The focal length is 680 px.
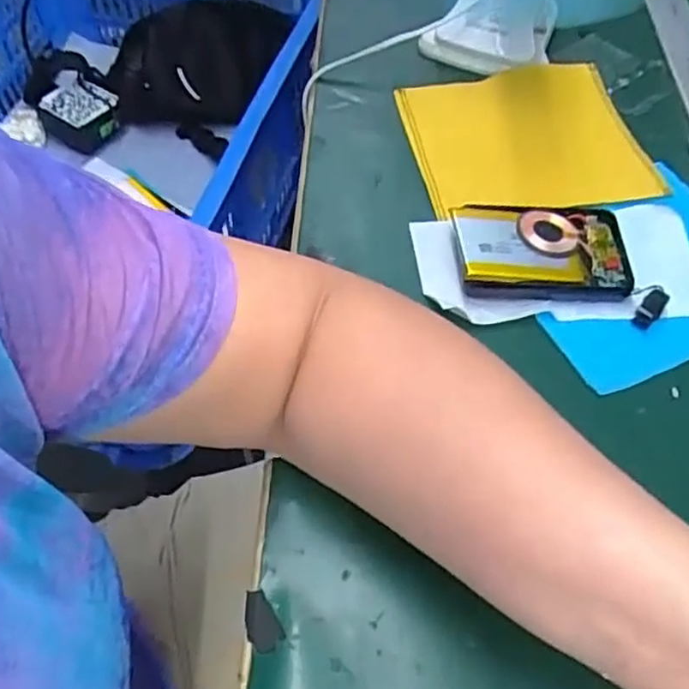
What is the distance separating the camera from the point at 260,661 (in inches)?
11.92

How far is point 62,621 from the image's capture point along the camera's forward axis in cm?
24.4

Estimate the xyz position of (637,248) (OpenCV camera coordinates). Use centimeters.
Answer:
(19.0, -6.2, 43.8)

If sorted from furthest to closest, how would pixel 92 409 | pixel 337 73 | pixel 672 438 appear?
pixel 337 73 > pixel 672 438 > pixel 92 409

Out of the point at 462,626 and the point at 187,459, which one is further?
the point at 187,459

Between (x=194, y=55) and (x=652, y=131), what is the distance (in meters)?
0.594

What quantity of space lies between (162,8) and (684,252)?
691 mm

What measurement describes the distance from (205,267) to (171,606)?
28.5cm

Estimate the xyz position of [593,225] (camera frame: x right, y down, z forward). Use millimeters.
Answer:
(167, -80, 453)

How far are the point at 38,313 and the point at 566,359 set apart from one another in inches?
11.62

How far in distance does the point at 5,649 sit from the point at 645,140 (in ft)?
1.816

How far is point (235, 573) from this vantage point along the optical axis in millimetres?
454

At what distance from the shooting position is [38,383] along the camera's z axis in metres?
0.215

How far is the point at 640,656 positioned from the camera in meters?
0.210

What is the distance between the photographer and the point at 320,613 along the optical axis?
315mm

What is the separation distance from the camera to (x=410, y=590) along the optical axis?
32.3 cm

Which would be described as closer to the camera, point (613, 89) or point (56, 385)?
point (56, 385)

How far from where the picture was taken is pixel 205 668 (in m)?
0.400

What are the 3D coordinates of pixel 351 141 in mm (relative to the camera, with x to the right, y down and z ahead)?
(6, -154, 517)

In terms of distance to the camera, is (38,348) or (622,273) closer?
(38,348)

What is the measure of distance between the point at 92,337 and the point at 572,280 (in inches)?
12.01

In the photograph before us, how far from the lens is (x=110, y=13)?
2.933ft

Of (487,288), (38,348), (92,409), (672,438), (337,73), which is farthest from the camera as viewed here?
(337,73)
